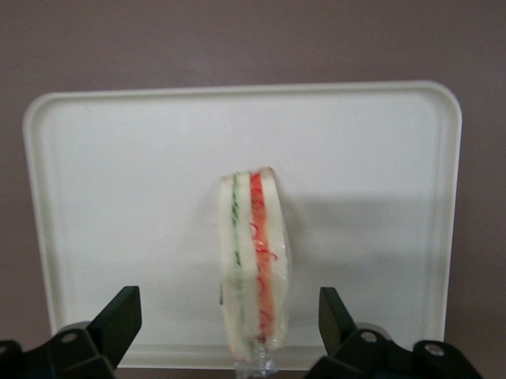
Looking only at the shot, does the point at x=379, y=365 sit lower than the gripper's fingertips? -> Yes.
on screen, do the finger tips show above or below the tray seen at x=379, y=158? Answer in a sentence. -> In the image, the finger tips are below the tray seen at x=379, y=158.
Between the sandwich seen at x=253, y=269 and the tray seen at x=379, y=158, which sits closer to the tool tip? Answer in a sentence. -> That would be the sandwich.
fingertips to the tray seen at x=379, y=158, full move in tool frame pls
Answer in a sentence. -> It's 12.5 cm to the right, 6.5 cm up and 12.3 cm forward in the gripper's frame.
